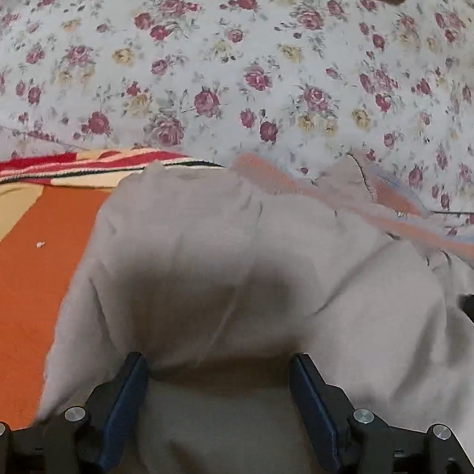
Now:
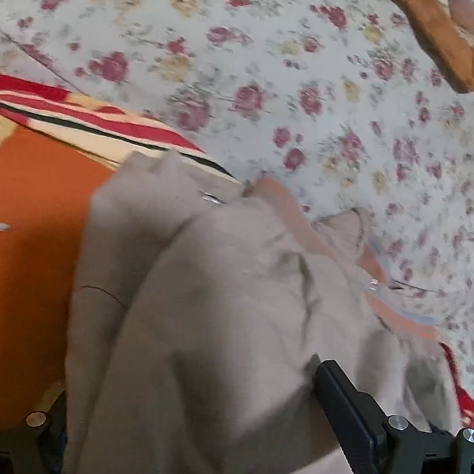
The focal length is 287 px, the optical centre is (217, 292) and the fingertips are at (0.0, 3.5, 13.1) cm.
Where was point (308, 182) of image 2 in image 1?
[293, 146]
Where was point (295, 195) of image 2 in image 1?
[283, 162]
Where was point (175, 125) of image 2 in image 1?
[160, 145]
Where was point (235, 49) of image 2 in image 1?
[177, 70]
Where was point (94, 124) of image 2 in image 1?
[100, 168]
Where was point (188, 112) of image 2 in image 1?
[166, 131]
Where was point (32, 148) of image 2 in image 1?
[58, 197]
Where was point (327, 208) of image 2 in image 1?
[323, 161]
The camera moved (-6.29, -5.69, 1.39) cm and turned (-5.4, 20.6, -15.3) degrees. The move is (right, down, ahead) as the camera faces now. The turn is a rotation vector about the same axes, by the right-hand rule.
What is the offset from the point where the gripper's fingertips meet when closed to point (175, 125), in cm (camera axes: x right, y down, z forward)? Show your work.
In image 1: (160, 145)
Lens distortion: large, but it mostly cancels out here
Without the rotation = (160, 145) rotated by (5.4, -20.6, 15.3) degrees = (89, 60)
Shift in x = 89 - 175 = -86 px
Pixels from centre = 89 - 217 = -128 px
Depth = (focal length * move right - pixels from centre * move ahead) / shift = (287 * (-6.29) - (-128) * 1.39) / (-86) = (-1805.23 - (-177.92)) / (-86) = -1627.31 / (-86) = 18.9 cm
Right of the camera ≈ -3.2 cm
Down from the camera ≈ -12.5 cm
Offset = (right, down, depth) - fingertips = (-3.2, -12.5, 18.9) - (0.0, 3.5, 13.1) = (-3.2, -16.0, 5.8) cm
If I closed now, would that point be between the fingertips? no
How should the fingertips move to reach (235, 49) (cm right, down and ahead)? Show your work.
In image 1: (177, 70)
Lens distortion: large, but it mostly cancels out here
Without the rotation = (177, 70) rotated by (5.4, -20.6, 15.3) degrees = (133, -18)
Shift in x = 133 - 235 = -102 px
Pixels from centre = 133 - 217 = -84 px
Depth = (focal length * move right - pixels from centre * move ahead) / shift = (287 * (-6.29) - (-84) * 1.39) / (-102) = (-1805.23 - (-116.76)) / (-102) = -1688.47 / (-102) = 16.6 cm
Right of the camera ≈ 1.5 cm
Down from the camera ≈ -19.3 cm
Offset = (right, down, depth) - fingertips = (1.5, -19.3, 16.6) - (0.0, 3.5, 13.1) = (1.5, -22.8, 3.5) cm
If I closed now, would that point be between the fingertips? no
